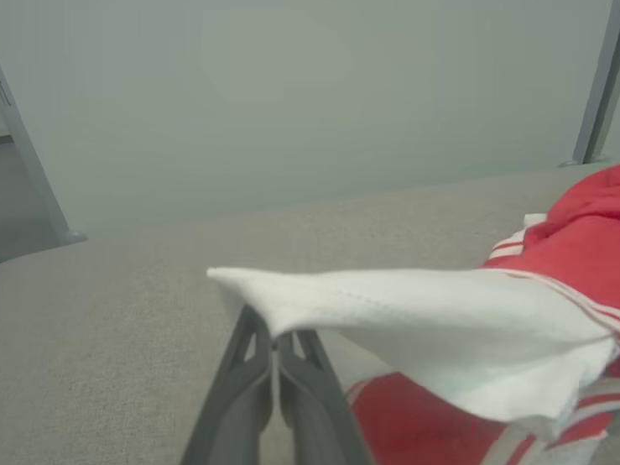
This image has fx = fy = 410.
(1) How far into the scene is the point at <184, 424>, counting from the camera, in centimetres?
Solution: About 21.3 cm from the camera.
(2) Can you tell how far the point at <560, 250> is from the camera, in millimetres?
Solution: About 222 mm from the camera.
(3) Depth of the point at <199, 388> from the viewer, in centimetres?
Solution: Approximately 23.3 cm.
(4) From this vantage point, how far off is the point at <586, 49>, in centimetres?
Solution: Its depth is about 74.0 cm.
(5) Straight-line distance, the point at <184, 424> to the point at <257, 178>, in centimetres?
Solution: Roughly 58.1 cm in a straight line.
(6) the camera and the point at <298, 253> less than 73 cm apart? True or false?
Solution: true
